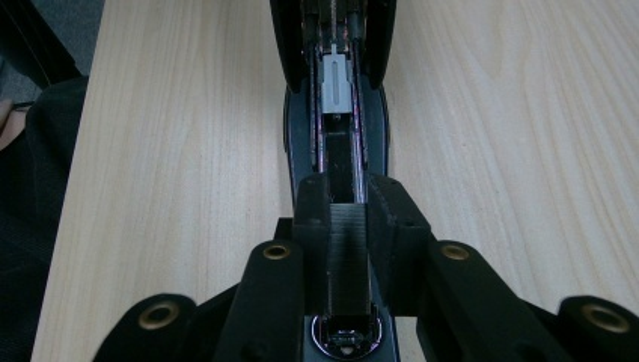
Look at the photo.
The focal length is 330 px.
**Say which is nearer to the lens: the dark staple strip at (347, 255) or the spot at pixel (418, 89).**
The dark staple strip at (347, 255).

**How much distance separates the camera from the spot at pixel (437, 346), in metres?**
Roughly 0.062 m.

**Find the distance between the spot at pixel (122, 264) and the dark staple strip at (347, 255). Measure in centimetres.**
Roughly 12.5 cm.

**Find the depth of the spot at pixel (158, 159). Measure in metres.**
Roughly 0.177 m.

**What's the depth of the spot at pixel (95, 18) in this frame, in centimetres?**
Roughly 99.1 cm.

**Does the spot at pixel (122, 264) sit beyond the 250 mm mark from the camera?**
Nope.

